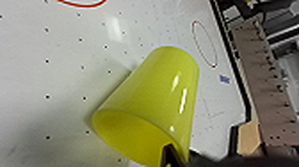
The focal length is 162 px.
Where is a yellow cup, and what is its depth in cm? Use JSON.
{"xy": [150, 110], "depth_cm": 11.0}
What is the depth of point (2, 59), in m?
0.09
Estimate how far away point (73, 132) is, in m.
0.11
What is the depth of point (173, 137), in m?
0.12
